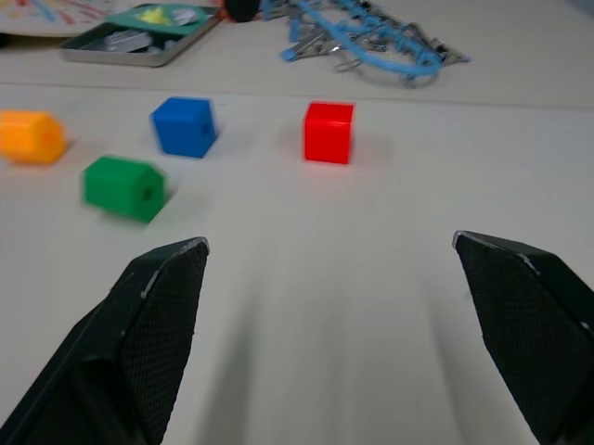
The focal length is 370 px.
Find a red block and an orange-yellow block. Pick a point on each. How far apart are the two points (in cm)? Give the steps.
Red block: pixel (327, 124), depth ≈ 21.4 cm
Orange-yellow block: pixel (32, 136), depth ≈ 21.5 cm
Difference in the image plane ≈ 17.7 cm
Depth difference = 21.5 - 21.4 = 0.1 cm
Total distance = √(difference in the image plane² + depth difference²) = √(17.7² + 0.1²) = 17.7 cm
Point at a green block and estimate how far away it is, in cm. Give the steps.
Position in the image: (122, 185)
Edges: (117, 212), (131, 160)
Span in the image = √((131 - 117)² + (212 - 160)²) = 54 px
True span ≈ 2.7 cm
Depth = focal length × true span / span in the image = 370 × 2.7 / 54 = 18.5 cm
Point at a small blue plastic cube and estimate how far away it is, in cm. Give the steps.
Position in the image: (182, 120)
Edges: (154, 127), (213, 127)
Span in the image = 213 - 154 = 59 px
True span ≈ 3.7 cm
Depth = focal length × true span / span in the image = 370 × 3.7 / 59 = 23.2 cm
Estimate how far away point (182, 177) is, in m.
0.220
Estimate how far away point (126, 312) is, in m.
0.062
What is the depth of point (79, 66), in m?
0.375
